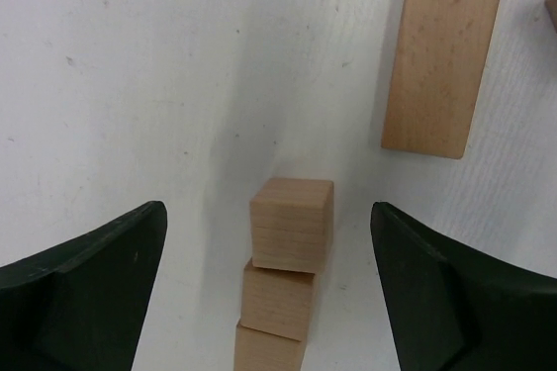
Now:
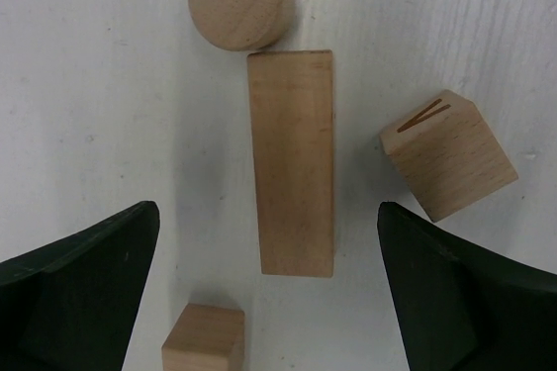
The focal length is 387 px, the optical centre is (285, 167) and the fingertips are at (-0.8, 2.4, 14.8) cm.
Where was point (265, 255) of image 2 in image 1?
[391, 123]
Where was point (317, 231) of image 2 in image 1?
[457, 98]
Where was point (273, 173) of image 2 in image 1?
[422, 25]
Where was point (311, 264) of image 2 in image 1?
[441, 141]
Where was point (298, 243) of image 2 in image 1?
[432, 113]
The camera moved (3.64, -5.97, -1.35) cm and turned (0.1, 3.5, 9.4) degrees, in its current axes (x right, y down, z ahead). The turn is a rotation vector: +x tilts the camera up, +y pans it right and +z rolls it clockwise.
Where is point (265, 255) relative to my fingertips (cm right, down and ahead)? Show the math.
Match in image 1: (391, 123)
Lens distortion: small
Without the rotation = (391, 123) rotated by (-0.1, -3.5, -9.4) degrees = (358, 110)
Disparity in y = 110 - 255 = -145 px
Pixels from centre = 110 - 167 = -57 px
Depth = (focal length · move down - pixels from centre · move ahead) / disparity = (387 · (-5.97) - (-57) · (-1.35)) / (-145) = (-2310.39 - 76.95) / (-145) = -2387.34 / (-145) = 16.5 cm
Right of the camera = (x - centre x) · depth / focal length = (265 - 285) · 16.5 / 387 = -0.9 cm
Down from the camera = (y - centre y) · depth / focal length = (255 - 167) · 16.5 / 387 = 3.8 cm
From the fingertips = (right, down, depth) - fingertips = (-0.9, 3.8, 16.5) - (-0.8, 2.4, 14.8) = (-0.1, 1.4, 1.7) cm
Between the fingers? no
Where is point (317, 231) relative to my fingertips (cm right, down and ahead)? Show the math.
Match in image 1: (457, 98)
Lens distortion: small
Without the rotation = (457, 98) rotated by (-0.1, -3.5, -9.4) degrees = (416, 76)
Disparity in y = 76 - 231 = -155 px
Pixels from centre = 76 - 167 = -91 px
Depth = (focal length · move down - pixels from centre · move ahead) / disparity = (387 · (-5.97) - (-91) · (-1.35)) / (-155) = (-2310.39 - 122.85) / (-155) = -2433.24 / (-155) = 15.7 cm
Right of the camera = (x - centre x) · depth / focal length = (317 - 285) · 15.7 / 387 = 1.3 cm
Down from the camera = (y - centre y) · depth / focal length = (231 - 167) · 15.7 / 387 = 2.6 cm
From the fingertips = (right, down, depth) - fingertips = (1.3, 2.6, 15.7) - (-0.8, 2.4, 14.8) = (2.1, 0.2, 0.9) cm
Between the fingers? maybe
